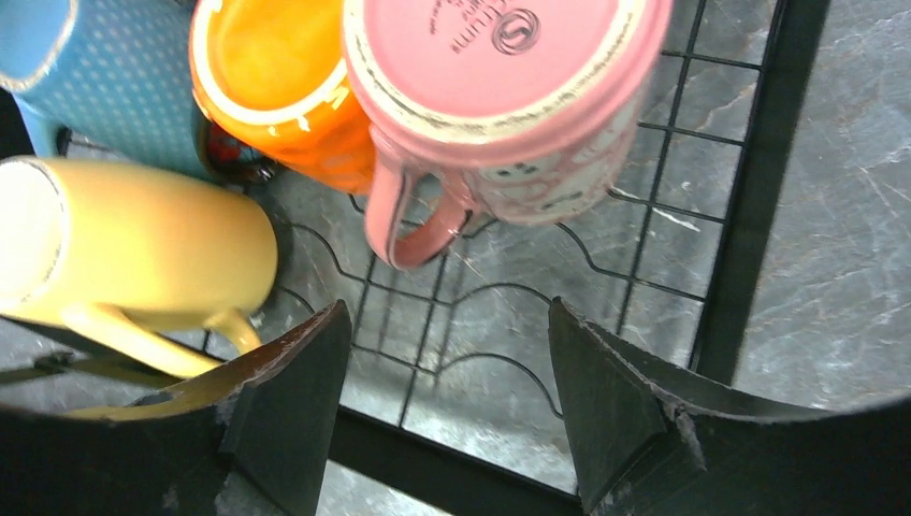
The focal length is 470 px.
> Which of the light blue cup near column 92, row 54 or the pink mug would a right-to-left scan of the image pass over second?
The light blue cup.
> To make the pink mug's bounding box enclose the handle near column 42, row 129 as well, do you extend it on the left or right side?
Left.
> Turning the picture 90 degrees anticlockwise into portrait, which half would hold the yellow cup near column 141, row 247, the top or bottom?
Bottom.
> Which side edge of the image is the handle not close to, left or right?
Right.
